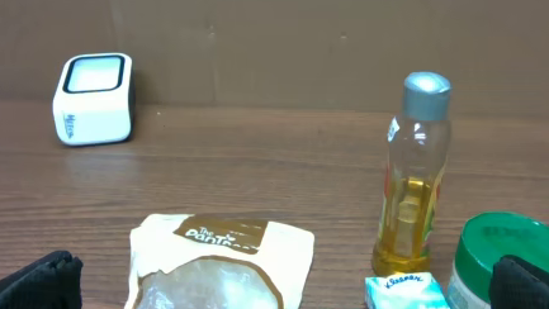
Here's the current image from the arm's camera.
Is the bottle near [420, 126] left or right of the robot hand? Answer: Right.
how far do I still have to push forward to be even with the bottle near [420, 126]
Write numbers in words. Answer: Eighteen centimetres.
